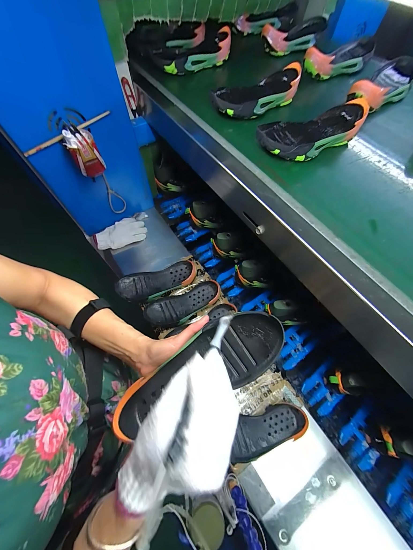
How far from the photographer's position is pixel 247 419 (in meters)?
0.521

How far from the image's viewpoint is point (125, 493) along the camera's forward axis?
20.0 cm

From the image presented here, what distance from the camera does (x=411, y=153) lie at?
462 millimetres

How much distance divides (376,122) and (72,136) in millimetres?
715

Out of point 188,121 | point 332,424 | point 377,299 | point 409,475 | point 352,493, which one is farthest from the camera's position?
point 352,493

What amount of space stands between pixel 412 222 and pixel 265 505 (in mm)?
654

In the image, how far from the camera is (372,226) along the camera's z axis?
353mm

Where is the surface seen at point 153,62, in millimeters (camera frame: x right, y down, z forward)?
(-145, -578, 569)

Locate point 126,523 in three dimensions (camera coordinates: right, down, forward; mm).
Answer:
(-84, 261, 219)

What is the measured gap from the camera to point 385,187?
1.295ft

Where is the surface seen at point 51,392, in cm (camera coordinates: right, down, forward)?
(-14.6, 11.0, 19.7)

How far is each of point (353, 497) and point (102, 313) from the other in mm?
1234

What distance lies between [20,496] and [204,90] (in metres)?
0.812

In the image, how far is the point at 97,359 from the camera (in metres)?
0.362

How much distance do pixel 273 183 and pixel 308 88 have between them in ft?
1.424

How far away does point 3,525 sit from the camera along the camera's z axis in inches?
5.73

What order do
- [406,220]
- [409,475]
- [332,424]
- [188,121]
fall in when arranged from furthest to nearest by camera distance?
1. [332,424]
2. [409,475]
3. [188,121]
4. [406,220]

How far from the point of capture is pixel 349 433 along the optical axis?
56.3 centimetres

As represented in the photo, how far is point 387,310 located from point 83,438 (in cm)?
42.5

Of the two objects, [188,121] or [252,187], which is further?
[188,121]

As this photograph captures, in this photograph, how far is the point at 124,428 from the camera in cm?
26.4

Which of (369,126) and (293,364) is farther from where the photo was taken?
(293,364)

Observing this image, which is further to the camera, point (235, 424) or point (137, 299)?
point (137, 299)
